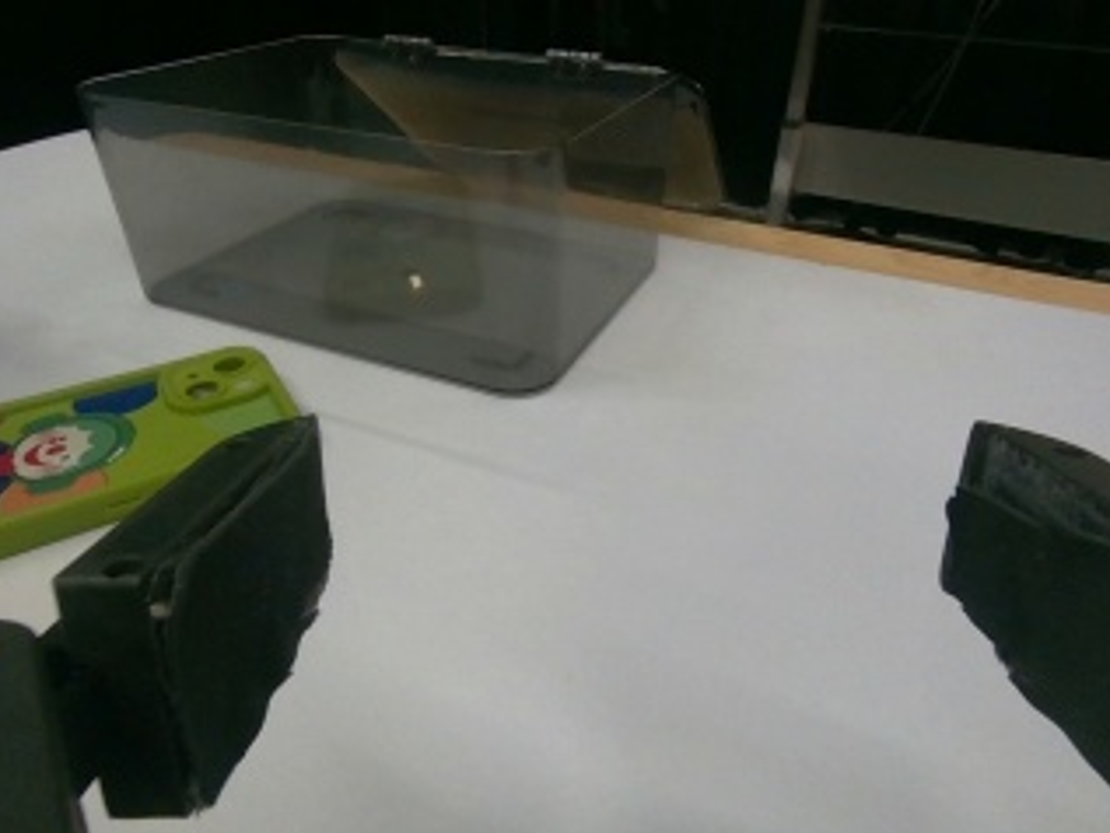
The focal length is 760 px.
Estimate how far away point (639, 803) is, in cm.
17.1
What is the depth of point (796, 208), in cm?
176.7
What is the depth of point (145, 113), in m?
0.305
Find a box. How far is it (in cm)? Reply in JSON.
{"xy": [386, 194], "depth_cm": 27.7}
